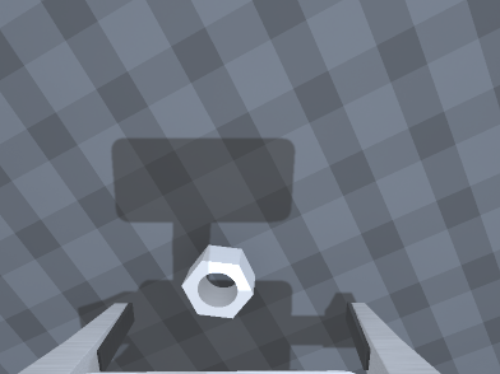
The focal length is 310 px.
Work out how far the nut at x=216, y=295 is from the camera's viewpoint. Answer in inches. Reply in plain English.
Measured from the camera, the nut at x=216, y=295 is 5.5 in away.
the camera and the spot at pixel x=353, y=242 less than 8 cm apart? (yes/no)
no
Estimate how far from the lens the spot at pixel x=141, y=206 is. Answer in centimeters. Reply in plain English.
The camera is separated from the spot at pixel x=141, y=206 by 13.7 cm.
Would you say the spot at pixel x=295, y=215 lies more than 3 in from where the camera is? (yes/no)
yes
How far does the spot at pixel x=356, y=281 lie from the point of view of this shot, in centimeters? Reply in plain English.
The spot at pixel x=356, y=281 lies at roughly 14.0 cm from the camera.
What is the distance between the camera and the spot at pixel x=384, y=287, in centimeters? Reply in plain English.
The camera sees the spot at pixel x=384, y=287 at a depth of 14.0 cm.
